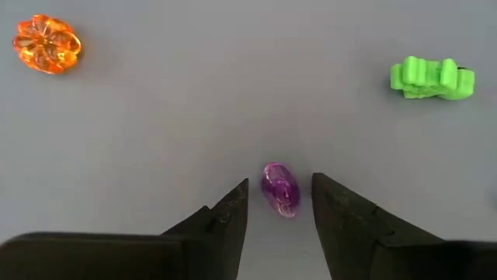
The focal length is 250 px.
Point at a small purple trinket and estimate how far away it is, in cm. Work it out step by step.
Location: (278, 183)
Endpoints: (268, 165), (294, 215)
Size in the image = sqrt((294 - 268)**2 + (215 - 165)**2) = 56 px
Real size ~ 2.4 cm
Depth = focal length * real size / size in the image = 250 * 2.4 / 56 = 10.7 cm
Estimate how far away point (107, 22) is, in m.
0.112
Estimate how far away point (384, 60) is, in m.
0.111
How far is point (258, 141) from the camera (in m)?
0.110
